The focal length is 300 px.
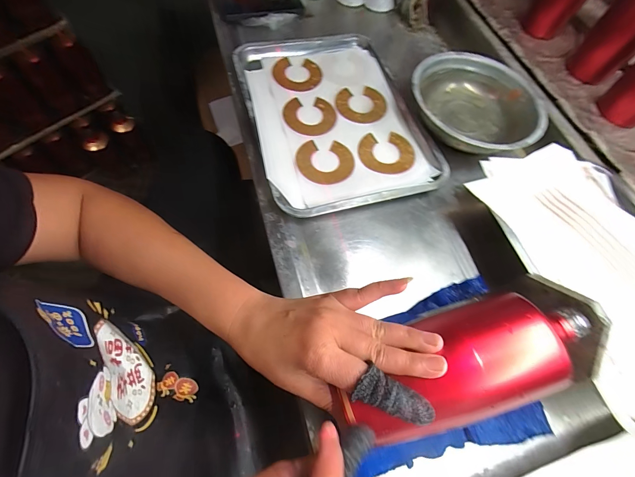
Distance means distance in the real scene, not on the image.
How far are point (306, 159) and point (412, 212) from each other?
0.168 m

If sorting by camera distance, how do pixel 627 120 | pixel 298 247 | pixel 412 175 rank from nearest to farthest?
pixel 298 247
pixel 412 175
pixel 627 120

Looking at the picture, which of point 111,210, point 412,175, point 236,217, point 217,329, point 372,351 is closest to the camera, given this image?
point 372,351

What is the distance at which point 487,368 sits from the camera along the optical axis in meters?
0.239

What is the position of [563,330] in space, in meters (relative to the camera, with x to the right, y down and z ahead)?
(0.201, 0.075, 0.256)

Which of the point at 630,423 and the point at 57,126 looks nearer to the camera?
the point at 630,423

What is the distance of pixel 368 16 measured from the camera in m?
0.642

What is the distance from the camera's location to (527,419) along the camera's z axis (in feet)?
1.082

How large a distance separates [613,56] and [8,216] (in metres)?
0.834

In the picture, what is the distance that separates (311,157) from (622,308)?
41.8 cm

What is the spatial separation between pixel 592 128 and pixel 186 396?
2.229 feet

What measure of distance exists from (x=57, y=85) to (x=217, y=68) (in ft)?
1.624

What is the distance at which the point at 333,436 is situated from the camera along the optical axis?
21.3cm

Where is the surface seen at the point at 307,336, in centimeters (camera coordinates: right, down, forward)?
(-0.8, 7.1, 22.4)

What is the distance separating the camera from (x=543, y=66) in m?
0.553

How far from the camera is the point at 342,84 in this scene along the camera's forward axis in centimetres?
50.9

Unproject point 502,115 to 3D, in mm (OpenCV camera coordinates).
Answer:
(294, -197, 490)

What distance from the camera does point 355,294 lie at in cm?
25.8

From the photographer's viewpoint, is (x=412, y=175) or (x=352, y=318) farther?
(x=412, y=175)

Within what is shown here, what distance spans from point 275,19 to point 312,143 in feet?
0.992

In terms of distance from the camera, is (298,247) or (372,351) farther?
(298,247)

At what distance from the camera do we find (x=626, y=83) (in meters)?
0.489

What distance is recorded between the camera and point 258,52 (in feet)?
1.698
